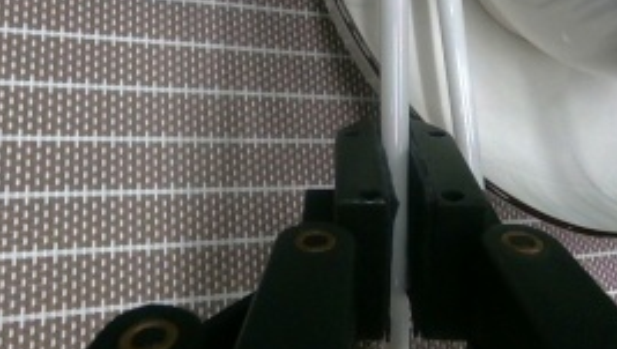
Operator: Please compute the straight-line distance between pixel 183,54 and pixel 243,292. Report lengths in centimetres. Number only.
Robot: 6.2
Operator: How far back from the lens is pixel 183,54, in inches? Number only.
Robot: 5.1
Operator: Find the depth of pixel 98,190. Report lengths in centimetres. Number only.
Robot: 11.8
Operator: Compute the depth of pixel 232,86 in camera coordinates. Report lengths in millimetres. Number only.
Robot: 132
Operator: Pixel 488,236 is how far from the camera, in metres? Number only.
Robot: 0.070
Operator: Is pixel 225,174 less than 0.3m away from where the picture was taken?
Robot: Yes.
